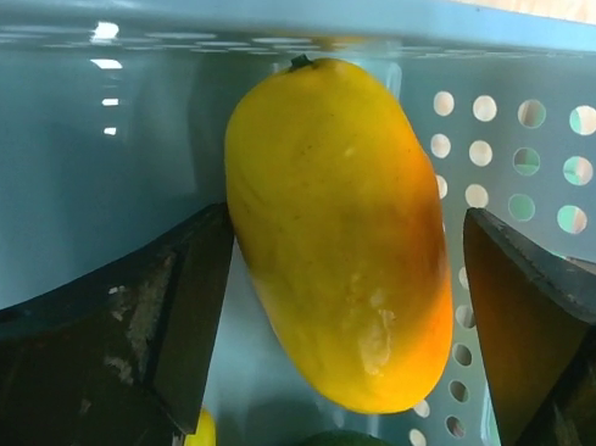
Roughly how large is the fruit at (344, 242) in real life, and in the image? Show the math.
True span ~ 9.5 cm
Edge pixels: (296, 59), (390, 412)
Span in the image = sqrt((390 - 296)**2 + (412 - 59)**2) = 365 px
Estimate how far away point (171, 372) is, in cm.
10.0
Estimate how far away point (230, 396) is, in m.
0.166
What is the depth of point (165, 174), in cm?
13.8
